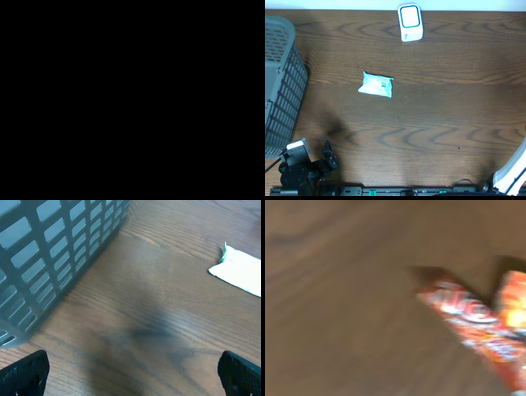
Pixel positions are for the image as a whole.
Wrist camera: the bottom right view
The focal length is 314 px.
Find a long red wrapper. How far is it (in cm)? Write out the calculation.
Location: (486, 341)
Endpoints: (481, 355), (508, 329)
Size in the image = √((508 - 481)² + (355 - 329)²) = 37 px
Real size ≈ 3.7 cm
Depth = focal length · real size / size in the image = 314 · 3.7 / 37 = 31.4 cm
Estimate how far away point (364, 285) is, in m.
0.347
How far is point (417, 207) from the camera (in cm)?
34.2
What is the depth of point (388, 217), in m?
0.347
